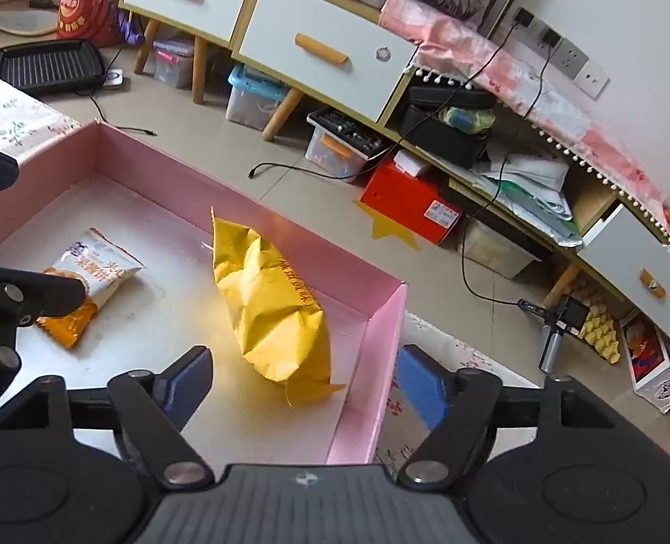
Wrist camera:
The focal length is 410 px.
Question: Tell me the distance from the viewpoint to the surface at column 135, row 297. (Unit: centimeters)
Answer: ~22.6 cm

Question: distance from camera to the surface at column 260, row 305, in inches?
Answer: ~8.1 in

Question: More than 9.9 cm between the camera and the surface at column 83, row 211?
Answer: yep

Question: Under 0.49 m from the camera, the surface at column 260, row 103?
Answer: nope

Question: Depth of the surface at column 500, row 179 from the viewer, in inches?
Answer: ~33.2 in

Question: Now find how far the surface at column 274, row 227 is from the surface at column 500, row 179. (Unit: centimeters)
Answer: ~72.9 cm

